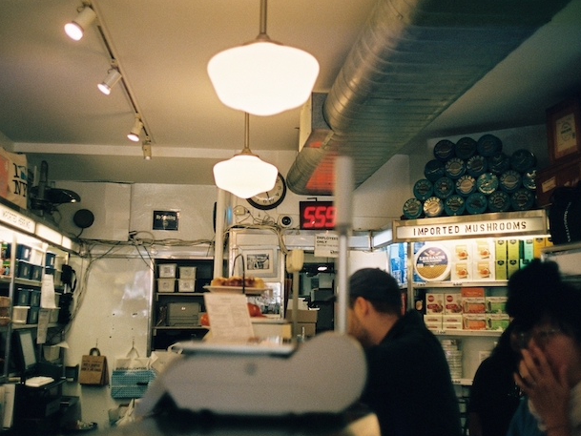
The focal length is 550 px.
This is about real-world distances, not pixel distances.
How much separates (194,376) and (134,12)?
125 inches

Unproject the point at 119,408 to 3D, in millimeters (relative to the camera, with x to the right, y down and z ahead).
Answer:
(-2174, 2428, 7016)

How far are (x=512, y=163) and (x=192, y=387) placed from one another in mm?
4727

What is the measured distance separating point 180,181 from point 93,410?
325 centimetres

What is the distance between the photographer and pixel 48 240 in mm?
6335

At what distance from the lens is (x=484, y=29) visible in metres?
2.83

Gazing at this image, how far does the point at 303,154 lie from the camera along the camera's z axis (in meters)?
5.28

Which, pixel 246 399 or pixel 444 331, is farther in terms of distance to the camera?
pixel 444 331

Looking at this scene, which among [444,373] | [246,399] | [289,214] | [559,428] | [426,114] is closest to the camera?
[246,399]

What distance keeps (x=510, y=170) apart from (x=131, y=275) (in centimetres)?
503

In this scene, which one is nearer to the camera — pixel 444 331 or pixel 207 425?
pixel 207 425

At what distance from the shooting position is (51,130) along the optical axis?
6150 millimetres

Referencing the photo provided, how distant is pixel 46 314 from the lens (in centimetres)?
671

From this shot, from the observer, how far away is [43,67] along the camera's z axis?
15.1 ft

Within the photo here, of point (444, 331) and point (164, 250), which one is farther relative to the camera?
point (164, 250)

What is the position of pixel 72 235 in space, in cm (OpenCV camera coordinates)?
(-293, 23, 738)

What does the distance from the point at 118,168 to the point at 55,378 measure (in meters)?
2.69

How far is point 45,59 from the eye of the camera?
4461 mm

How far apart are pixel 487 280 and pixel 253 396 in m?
4.57

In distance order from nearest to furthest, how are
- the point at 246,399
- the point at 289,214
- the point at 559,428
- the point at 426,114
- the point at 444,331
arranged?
the point at 246,399, the point at 559,428, the point at 426,114, the point at 444,331, the point at 289,214

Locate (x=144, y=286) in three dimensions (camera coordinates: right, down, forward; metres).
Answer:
(-2.01, 0.94, 7.57)

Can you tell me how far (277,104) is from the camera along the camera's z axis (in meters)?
2.61

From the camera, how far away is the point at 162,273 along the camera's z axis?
7.63 meters
